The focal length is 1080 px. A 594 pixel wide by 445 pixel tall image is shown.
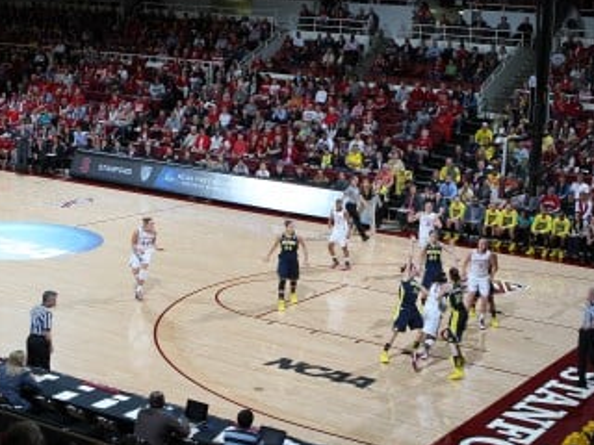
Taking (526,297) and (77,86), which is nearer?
(526,297)

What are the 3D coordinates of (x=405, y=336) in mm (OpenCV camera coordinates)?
(1800, 1890, 17960)

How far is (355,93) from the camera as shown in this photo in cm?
3239

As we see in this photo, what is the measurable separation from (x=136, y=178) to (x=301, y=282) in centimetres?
1153

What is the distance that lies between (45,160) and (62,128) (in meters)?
1.53

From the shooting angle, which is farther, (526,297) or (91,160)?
(91,160)

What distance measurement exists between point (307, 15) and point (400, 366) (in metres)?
24.1

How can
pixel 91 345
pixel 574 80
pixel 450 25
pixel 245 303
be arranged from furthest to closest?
1. pixel 450 25
2. pixel 574 80
3. pixel 245 303
4. pixel 91 345

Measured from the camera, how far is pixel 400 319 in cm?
1633

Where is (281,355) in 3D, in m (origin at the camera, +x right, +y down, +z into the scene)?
(-0.24, 2.02, 16.62)

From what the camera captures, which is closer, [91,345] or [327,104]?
[91,345]

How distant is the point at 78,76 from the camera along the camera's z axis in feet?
124

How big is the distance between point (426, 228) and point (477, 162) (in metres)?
7.08

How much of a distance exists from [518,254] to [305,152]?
296 inches

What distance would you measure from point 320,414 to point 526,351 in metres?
4.71

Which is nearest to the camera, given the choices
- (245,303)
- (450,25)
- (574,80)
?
(245,303)

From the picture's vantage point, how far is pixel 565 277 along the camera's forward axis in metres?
23.1

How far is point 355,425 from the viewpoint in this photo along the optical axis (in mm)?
13803

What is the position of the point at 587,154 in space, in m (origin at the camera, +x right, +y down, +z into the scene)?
(7.48, -1.74, 27.53)

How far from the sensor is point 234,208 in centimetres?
2953

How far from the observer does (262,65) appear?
36.0 metres

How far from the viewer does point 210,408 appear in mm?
14065

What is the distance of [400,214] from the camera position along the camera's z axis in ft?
91.4
